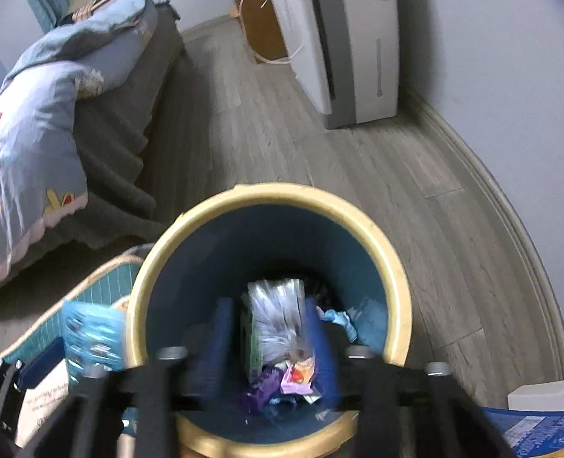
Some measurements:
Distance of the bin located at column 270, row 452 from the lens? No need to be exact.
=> 14 cm
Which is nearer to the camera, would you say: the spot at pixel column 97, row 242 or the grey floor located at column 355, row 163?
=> the spot at pixel column 97, row 242
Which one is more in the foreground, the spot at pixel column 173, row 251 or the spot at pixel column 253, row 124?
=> the spot at pixel column 173, row 251
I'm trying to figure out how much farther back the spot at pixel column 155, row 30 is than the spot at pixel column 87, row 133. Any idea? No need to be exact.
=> 49 cm
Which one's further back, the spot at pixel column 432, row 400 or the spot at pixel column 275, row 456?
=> the spot at pixel column 275, row 456
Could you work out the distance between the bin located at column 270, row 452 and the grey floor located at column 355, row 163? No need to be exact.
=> 60 cm
